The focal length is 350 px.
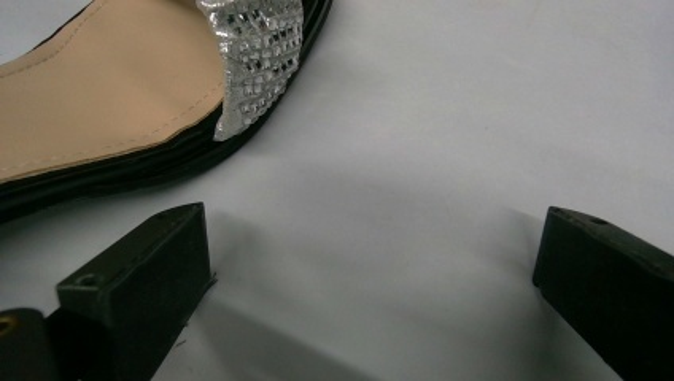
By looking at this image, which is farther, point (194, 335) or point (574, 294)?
point (194, 335)

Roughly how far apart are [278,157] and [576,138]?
12.3 centimetres

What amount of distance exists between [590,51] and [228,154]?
0.171 metres

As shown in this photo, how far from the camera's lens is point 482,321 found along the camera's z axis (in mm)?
115

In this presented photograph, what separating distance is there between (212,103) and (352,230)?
3.06 inches

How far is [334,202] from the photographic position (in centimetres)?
13.4

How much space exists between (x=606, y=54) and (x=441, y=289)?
5.37 inches

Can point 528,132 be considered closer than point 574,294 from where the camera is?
No

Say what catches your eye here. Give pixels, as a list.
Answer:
- matching sandal (102,88)

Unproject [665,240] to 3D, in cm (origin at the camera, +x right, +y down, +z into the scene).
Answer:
(11.7, 1.8, 12.2)

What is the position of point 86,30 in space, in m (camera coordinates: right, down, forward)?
(-0.115, -0.073, 0.157)

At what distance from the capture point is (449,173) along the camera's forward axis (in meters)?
0.138

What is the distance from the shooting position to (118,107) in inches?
5.60

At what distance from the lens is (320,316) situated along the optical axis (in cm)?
11.7

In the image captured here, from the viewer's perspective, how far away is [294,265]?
12.5 cm

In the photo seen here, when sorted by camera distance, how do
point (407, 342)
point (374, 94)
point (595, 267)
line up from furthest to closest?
1. point (374, 94)
2. point (407, 342)
3. point (595, 267)

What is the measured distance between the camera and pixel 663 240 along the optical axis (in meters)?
0.122

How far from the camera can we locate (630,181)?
132mm
